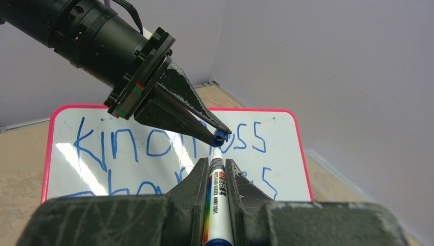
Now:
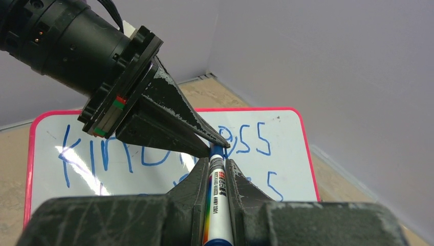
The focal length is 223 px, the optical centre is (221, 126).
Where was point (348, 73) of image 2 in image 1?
[342, 80]
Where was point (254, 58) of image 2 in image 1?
[254, 67]
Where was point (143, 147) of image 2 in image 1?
[148, 140]
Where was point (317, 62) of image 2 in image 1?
[313, 70]
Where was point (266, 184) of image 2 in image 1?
[261, 178]
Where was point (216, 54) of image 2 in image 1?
[219, 63]
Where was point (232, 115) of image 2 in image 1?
[231, 114]
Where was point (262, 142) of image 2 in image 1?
[258, 140]
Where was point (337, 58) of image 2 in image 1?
[331, 66]
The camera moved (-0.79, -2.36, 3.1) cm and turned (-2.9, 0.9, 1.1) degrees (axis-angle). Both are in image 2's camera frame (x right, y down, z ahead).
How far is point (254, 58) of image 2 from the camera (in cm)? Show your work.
Same point in image 1: (254, 67)
Lens distortion: small
Without the rotation = (254, 67) rotated by (2.9, -0.9, -1.1) degrees = (250, 54)
Disparity in x = 250 - 254 = -4 px, too small to triangulate
Estimated depth ~ 70.4 cm
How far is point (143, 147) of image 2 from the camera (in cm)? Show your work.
Same point in image 1: (148, 140)
Lens distortion: small
Without the rotation = (148, 140) rotated by (2.9, -0.9, -1.1) degrees = (144, 130)
Disparity in y = 130 - 147 = -17 px
Pixels from centre = 130 - 126 = 4 px
Depth = (focal length * move down - pixels from centre * move ahead) / disparity = (223 * (-2.36) - 4 * 3.1) / (-17) = (-526.28 - 12.4) / (-17) = -538.68 / (-17) = 31.7 cm
